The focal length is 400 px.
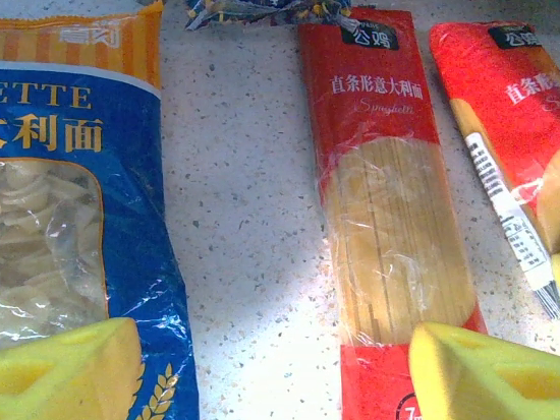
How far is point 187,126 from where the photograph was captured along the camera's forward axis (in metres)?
0.23

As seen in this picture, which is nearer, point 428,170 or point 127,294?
point 127,294

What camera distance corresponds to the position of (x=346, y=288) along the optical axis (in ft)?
0.67

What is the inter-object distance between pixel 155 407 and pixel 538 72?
27.3cm

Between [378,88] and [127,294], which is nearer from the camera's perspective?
[127,294]

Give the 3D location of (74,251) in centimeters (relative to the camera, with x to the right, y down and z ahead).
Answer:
(-8.6, 1.7, 16.3)

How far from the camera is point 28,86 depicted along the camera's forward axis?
0.541 feet

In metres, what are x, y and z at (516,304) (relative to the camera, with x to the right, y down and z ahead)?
(0.145, 0.058, 0.247)

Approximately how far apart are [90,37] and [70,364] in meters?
0.17

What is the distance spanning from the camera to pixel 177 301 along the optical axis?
18.0cm

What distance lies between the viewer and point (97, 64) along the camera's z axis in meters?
0.18

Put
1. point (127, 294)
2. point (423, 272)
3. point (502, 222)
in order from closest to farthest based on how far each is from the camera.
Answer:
point (127, 294), point (423, 272), point (502, 222)

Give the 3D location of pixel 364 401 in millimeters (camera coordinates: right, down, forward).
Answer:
(39, 89, 187)

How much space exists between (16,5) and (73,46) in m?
0.10

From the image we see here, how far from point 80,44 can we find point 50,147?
0.189ft

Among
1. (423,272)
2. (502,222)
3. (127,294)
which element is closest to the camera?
(127,294)

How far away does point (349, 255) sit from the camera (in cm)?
20.9

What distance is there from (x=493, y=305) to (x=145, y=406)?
20.3cm

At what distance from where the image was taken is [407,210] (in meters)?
0.22

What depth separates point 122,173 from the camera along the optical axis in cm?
17.5

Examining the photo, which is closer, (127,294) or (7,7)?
(127,294)

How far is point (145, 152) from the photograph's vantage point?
18.8cm

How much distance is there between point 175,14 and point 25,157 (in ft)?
0.50
